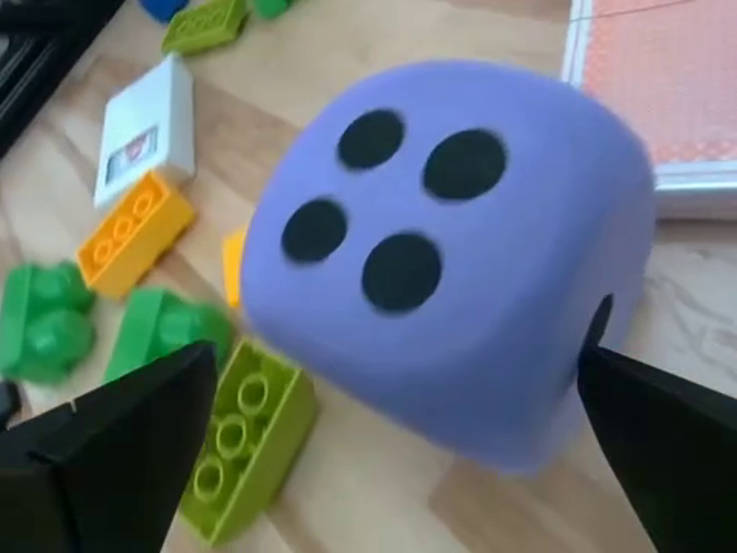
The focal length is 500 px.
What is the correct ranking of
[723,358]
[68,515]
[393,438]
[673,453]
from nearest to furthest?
1. [68,515]
2. [673,453]
3. [723,358]
4. [393,438]

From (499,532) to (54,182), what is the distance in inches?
15.14

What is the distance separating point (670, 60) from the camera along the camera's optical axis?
158mm

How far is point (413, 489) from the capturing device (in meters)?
0.159

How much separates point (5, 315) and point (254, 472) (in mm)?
187

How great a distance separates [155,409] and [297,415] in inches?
3.84

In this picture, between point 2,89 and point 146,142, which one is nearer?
point 146,142

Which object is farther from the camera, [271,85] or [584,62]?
[271,85]

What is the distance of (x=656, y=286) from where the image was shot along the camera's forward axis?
0.493 ft

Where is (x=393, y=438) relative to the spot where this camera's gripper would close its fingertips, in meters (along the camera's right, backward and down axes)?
(0.001, -0.060, 0.036)

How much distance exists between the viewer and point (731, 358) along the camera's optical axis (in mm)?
135

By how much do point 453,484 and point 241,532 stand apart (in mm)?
74

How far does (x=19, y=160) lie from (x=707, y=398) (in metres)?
0.503

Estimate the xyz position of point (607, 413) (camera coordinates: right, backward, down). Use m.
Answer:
(0.046, -0.098, 0.027)

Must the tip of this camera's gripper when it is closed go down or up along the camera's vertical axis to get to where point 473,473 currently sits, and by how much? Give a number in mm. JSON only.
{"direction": "down", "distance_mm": 41}

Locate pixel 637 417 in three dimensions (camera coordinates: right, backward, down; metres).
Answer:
(0.047, -0.089, 0.025)

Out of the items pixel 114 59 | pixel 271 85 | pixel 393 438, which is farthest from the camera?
pixel 114 59

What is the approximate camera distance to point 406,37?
9.71 inches

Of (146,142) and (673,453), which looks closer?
(673,453)

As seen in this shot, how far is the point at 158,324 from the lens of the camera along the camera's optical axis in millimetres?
203

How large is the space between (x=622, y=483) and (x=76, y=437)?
93 millimetres

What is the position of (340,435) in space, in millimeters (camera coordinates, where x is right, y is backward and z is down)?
(-10, -179, 57)

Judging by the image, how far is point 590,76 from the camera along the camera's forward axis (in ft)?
0.558

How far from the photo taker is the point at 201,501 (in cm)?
16.9

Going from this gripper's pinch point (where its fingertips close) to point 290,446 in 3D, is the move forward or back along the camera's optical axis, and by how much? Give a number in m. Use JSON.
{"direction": "forward", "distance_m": 0.066}

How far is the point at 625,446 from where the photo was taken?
9.3 cm

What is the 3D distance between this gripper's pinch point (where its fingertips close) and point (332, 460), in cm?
8.3
